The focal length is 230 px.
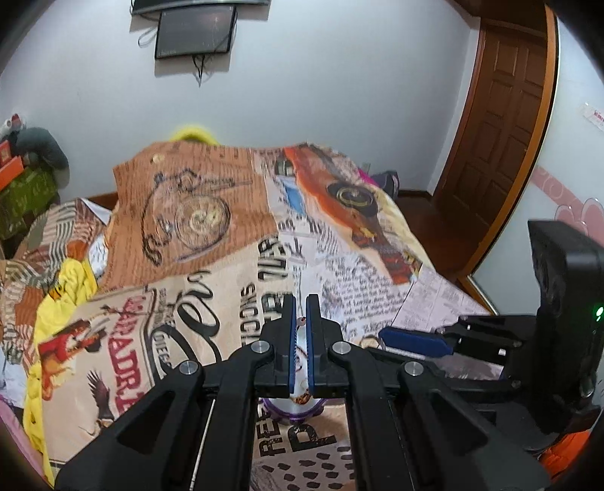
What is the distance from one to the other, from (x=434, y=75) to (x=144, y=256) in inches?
81.33

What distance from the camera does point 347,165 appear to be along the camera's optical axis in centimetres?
71.7

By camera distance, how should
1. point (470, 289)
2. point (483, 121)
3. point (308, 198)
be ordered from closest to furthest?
point (308, 198) < point (470, 289) < point (483, 121)

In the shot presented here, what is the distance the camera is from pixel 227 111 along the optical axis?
1.089m

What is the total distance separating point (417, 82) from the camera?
1252mm

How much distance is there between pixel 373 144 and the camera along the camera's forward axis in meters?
1.538

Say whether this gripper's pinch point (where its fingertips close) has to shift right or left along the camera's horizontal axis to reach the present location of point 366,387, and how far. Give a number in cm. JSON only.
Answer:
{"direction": "right", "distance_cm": 1.9}

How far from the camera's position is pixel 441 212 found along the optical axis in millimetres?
1886

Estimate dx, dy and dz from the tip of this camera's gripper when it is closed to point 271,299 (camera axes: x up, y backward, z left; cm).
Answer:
(-3.2, -13.9, 3.7)

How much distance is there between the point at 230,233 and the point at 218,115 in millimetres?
981

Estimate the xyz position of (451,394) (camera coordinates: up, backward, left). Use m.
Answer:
(-0.046, -0.048, -0.045)

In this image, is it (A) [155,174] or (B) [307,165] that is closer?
(A) [155,174]

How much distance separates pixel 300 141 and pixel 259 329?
1.342m

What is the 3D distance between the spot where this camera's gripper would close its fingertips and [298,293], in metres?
0.162

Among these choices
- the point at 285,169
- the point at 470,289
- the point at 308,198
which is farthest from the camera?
the point at 470,289

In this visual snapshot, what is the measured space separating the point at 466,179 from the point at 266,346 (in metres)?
2.123

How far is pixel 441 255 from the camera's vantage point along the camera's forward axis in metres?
1.428

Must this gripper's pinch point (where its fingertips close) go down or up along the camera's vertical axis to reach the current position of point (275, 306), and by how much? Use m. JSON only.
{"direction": "down", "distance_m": 0.039}

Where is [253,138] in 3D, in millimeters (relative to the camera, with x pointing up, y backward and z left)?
(618, -1249, 292)

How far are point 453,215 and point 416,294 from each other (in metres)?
1.885

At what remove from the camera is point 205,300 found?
0.280 m

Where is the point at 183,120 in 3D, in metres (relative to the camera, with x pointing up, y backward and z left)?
(0.671, -1.022, 0.654)

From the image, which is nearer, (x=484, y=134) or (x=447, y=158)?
(x=484, y=134)

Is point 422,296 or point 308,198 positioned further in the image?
point 308,198

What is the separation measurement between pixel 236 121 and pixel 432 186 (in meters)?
1.847

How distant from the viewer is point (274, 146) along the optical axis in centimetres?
132.9

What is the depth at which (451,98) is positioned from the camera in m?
1.398
